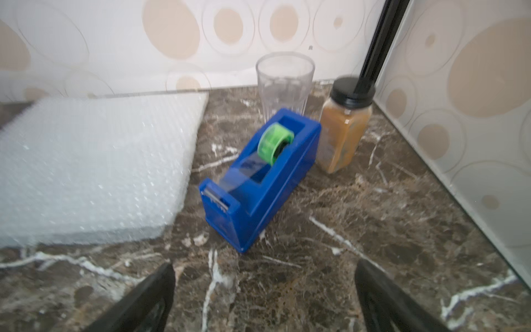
Question: In top-left-origin pixel coordinates, is the y of the blue tape dispenser minus the y of the bottle at x=347, y=108 positive or negative?
Answer: positive

Question: To fix the centring error on the bottle at x=347, y=108, should the camera be rotated right or left?
Answer: right

